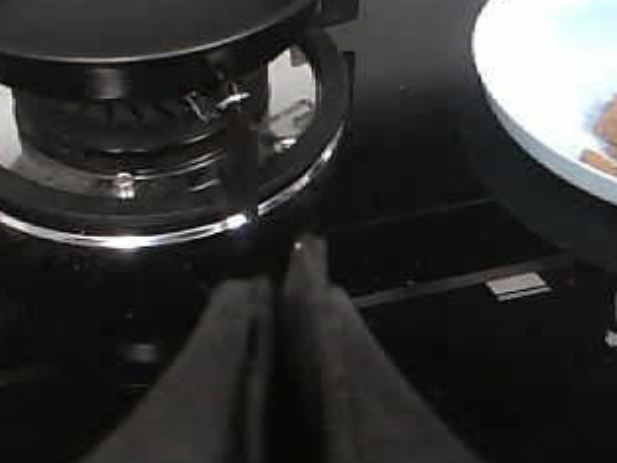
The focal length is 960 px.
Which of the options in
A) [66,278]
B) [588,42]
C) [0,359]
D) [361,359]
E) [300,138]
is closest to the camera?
[361,359]

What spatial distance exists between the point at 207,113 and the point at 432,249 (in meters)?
0.100

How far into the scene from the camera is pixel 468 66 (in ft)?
1.486

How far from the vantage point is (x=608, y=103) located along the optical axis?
42.5 centimetres

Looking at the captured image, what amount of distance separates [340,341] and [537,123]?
1.075 ft

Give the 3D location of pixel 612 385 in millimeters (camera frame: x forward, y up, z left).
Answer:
(328, -50, -100)

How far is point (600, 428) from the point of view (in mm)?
316

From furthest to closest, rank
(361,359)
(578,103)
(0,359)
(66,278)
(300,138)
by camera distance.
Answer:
(578,103)
(300,138)
(66,278)
(0,359)
(361,359)

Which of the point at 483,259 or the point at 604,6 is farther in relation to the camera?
the point at 604,6

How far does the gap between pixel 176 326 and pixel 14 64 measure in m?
0.105

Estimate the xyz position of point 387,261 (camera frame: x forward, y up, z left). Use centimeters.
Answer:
(36.4, -1.1, -2.9)

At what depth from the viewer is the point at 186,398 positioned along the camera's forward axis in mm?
92

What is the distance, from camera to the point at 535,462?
0.308 meters

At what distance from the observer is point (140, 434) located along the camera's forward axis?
0.084m

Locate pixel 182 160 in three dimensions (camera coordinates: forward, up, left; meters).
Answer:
(0.376, 0.028, 0.049)

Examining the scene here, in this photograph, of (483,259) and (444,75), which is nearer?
(483,259)

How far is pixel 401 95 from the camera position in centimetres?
43.6

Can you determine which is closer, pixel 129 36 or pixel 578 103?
pixel 129 36

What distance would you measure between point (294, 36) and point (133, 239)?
9.7 centimetres

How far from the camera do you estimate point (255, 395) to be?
3.80 inches

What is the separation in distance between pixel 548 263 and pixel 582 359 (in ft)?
0.143

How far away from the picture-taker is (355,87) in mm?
438

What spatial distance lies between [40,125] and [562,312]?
21.0 cm
